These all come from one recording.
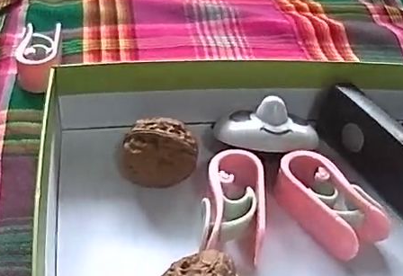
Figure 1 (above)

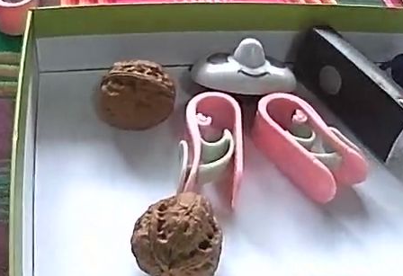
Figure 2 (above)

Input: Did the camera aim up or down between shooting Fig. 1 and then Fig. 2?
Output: Down.
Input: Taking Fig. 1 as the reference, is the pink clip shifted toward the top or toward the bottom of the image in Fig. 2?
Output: Toward the top.
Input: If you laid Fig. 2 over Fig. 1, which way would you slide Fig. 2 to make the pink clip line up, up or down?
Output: Down.
